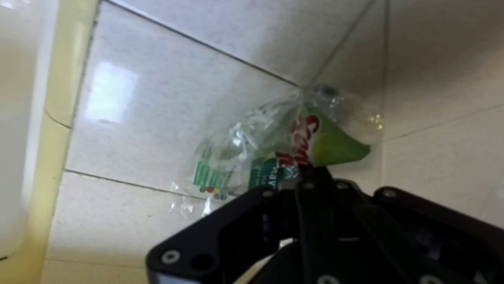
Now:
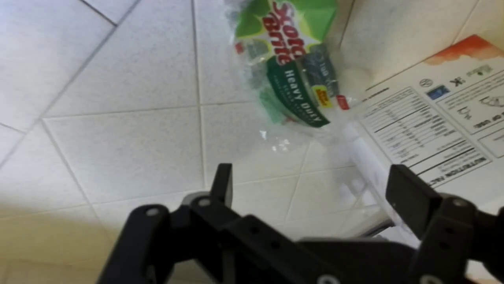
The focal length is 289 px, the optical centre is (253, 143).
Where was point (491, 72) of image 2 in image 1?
out of view
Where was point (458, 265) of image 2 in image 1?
on the gripper
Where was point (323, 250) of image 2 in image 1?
on the gripper
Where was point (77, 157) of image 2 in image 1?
hidden
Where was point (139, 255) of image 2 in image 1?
on the gripper
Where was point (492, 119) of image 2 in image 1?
out of view
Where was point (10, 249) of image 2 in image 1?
out of view
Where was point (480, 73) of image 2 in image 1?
out of view
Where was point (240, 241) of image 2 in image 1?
on the gripper
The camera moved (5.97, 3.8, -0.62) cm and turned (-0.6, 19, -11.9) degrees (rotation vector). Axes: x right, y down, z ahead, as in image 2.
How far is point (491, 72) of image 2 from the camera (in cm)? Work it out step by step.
In image 1: out of view, so can't triangulate
Estimated depth ~ 21.5 cm
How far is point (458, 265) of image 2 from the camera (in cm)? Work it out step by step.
In image 1: it moves with the camera, so can't triangulate
Estimated depth ~ 7.5 cm
